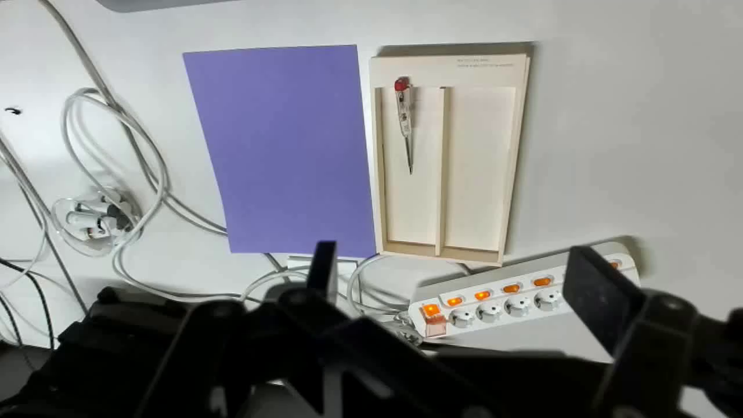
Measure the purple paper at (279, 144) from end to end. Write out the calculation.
Physical span ≈ 32.6 cm
Edge pixels: (270, 48), (289, 252)
Span in the image = √((289 - 270)² + (252 - 48)²) = 205 px
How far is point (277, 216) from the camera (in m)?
0.697
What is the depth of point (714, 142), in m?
0.507
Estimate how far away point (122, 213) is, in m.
0.729
